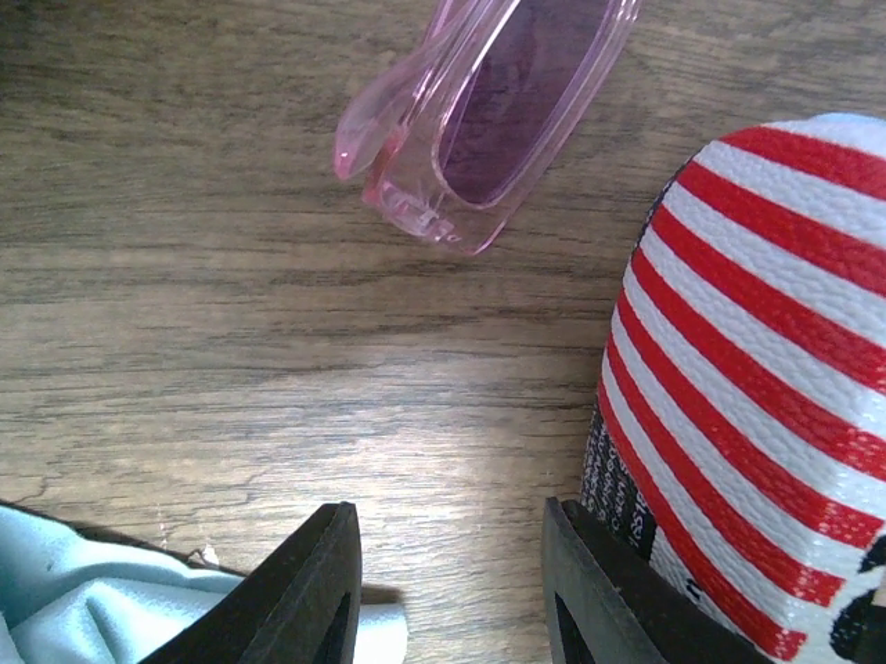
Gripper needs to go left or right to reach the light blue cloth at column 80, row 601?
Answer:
left
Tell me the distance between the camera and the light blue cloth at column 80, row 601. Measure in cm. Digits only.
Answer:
12.2
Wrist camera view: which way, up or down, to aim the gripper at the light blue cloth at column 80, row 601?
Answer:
down
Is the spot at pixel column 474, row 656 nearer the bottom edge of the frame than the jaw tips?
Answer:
yes
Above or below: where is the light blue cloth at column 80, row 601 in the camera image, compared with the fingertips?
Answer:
below
